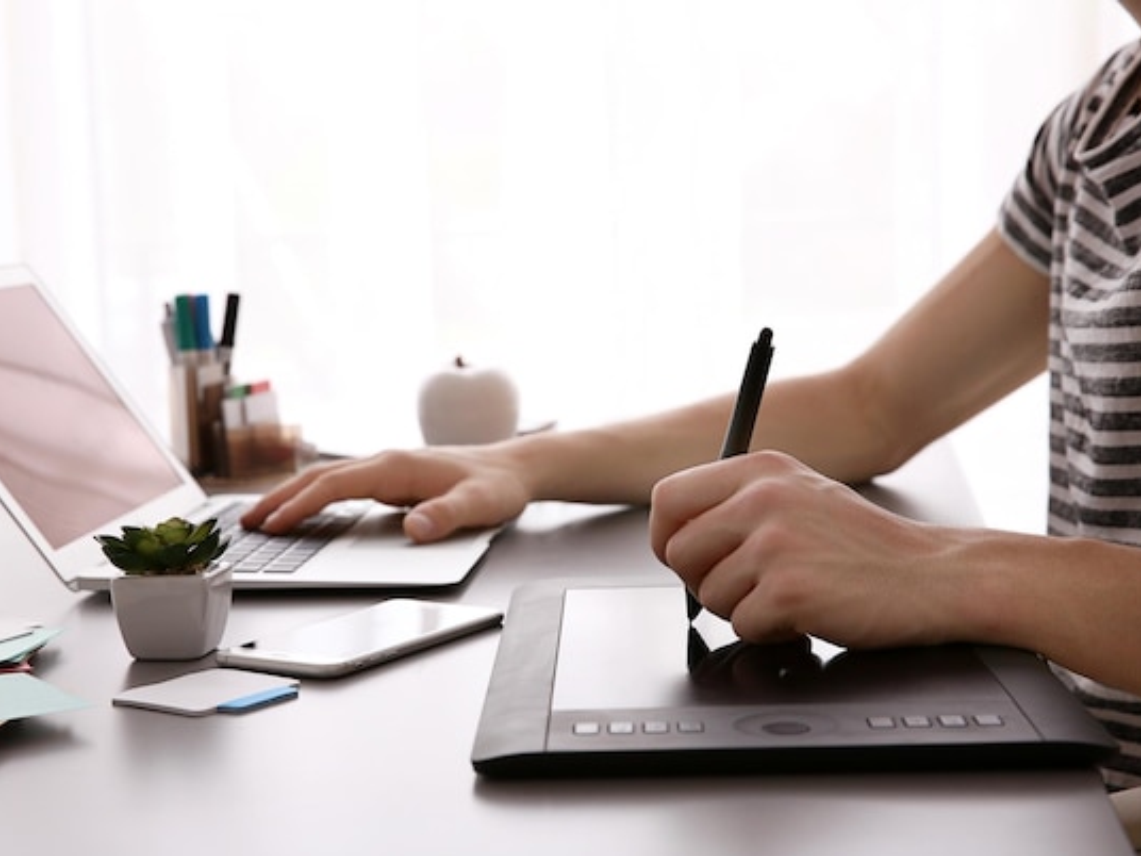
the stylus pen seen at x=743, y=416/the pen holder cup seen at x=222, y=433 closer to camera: The stylus pen
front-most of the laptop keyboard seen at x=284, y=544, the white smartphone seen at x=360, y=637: The white smartphone
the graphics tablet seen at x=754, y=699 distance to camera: 1.11 m
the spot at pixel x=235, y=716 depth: 1.16 m
